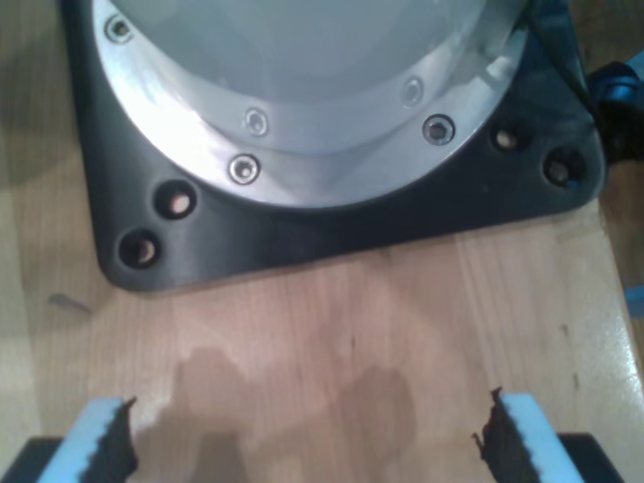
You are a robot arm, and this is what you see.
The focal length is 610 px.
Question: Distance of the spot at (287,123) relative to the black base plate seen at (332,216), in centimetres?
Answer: approximately 4.9 cm

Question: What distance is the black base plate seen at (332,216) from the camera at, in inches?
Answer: approximately 6.5 in

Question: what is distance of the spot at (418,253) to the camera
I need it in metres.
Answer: approximately 0.177 m

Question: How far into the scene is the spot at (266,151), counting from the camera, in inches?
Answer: approximately 5.9 in

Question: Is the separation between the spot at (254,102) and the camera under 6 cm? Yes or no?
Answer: no

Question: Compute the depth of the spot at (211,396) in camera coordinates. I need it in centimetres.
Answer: approximately 17.4 cm

